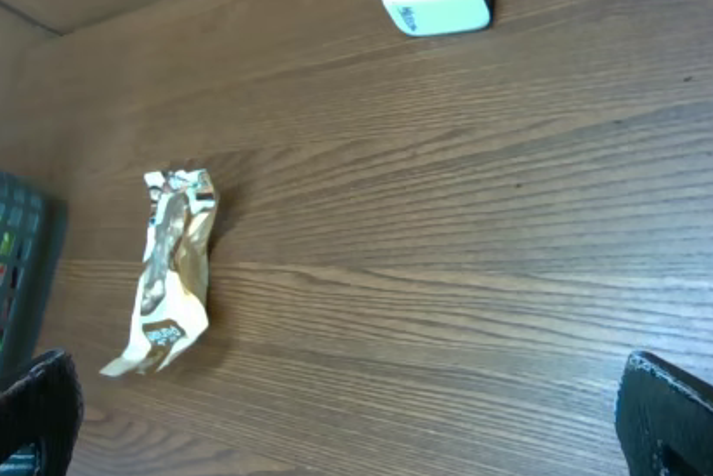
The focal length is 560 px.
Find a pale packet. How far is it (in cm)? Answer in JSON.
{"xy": [167, 317], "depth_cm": 52.8}
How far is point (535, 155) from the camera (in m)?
0.430
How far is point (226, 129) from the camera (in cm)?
63.6
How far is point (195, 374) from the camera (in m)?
0.544
